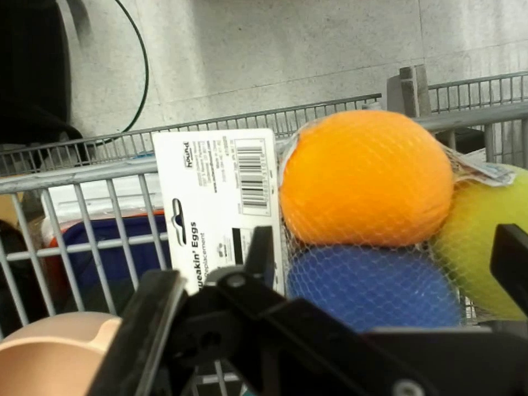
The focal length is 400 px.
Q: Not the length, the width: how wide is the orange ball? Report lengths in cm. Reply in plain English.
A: The real width of the orange ball is roughly 7.4 centimeters.
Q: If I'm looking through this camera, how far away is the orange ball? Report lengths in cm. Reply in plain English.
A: The z-distance from the camera to the orange ball is 16.5 centimeters.
